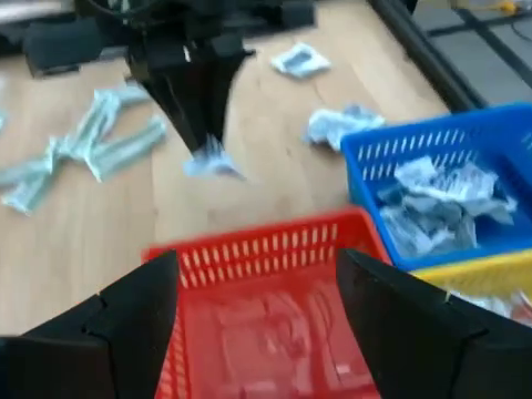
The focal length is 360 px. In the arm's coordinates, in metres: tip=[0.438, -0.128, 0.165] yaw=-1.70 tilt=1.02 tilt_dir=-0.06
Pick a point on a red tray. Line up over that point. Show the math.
Red tray: at (263, 345)
Where the gripper would land: (265, 379)
Offset right in the image: about 0.000 m
Offset up in the image: about 0.021 m
Image right, in the arm's axes = (cos(yaw), sin(yaw)) = (cos(-1.70), sin(-1.70)) = (-0.129, -0.992)
Image up, in the arm's axes = (-sin(yaw), cos(yaw)) = (0.992, -0.129)
Move = offset right * image right + offset up * image up = 0.000 * (-0.129, -0.992) + 0.021 * (0.992, -0.129) = (0.021, -0.003) m
Goal = tip + move = (0.438, -0.128) + (0.021, -0.003) = (0.459, -0.131) m
Length of the move = sqrt(0.021^2 + (-0.003)^2) = 0.021 m
Lined up before the move (within 0.02 m)? 0.021 >= 0.02, so no
